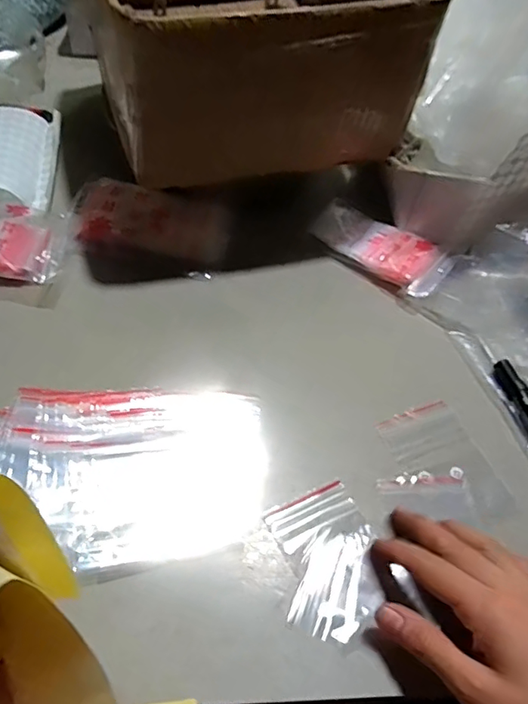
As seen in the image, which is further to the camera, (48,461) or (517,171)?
(517,171)

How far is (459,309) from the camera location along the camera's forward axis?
1.686 ft

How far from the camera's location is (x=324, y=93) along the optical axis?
1.501 ft

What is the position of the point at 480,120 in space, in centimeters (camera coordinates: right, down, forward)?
(17.6, -18.4, 50.9)

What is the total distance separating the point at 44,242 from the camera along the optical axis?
50.6 centimetres

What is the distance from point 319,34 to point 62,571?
399mm

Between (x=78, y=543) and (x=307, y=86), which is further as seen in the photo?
(x=307, y=86)

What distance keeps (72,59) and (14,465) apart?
0.584 metres

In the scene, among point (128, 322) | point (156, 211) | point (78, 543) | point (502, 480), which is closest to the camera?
point (78, 543)

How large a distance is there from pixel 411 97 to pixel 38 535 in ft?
1.481

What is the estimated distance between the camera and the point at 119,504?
35.9 cm

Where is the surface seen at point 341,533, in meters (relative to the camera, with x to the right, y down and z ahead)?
(0.055, 0.134, 0.367)

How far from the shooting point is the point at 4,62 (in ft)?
2.277

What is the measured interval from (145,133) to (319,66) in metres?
0.137

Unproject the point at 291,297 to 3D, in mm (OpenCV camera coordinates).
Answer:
(23, -45, 518)

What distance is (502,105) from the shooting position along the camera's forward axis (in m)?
0.500

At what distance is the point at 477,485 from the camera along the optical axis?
408 millimetres

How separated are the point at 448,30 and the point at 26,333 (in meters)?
0.477

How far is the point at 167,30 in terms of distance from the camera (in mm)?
386

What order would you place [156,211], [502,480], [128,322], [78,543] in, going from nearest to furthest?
[78,543], [502,480], [128,322], [156,211]

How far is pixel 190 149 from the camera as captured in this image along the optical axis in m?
0.460

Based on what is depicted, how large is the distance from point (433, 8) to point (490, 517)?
364mm

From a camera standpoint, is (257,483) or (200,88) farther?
(200,88)
